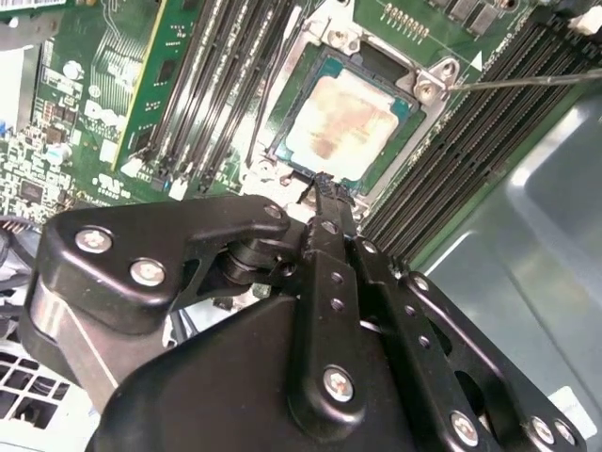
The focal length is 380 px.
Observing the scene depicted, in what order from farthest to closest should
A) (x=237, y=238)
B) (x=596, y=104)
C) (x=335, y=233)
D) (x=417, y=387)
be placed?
1. (x=596, y=104)
2. (x=335, y=233)
3. (x=237, y=238)
4. (x=417, y=387)

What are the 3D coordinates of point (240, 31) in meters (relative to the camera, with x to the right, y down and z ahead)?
(-0.025, -0.082, 0.157)

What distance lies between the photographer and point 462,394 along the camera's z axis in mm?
75

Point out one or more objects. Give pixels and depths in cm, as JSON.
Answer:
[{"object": "chip", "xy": [343, 121], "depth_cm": 17.3}]

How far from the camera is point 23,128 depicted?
0.18 metres

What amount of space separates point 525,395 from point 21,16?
17.7cm

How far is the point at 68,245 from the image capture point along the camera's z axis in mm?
65

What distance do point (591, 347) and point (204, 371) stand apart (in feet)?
0.45

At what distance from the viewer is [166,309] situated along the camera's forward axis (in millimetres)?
68

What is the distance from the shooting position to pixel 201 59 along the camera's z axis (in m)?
0.16

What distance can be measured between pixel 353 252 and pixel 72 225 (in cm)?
8.1

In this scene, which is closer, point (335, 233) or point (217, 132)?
point (335, 233)

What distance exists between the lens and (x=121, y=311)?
0.06 metres

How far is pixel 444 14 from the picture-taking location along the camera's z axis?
15.4 centimetres

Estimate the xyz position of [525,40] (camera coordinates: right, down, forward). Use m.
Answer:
(0.096, -0.078, 0.156)

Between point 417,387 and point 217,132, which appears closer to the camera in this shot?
point 417,387

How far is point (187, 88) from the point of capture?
6.67 inches
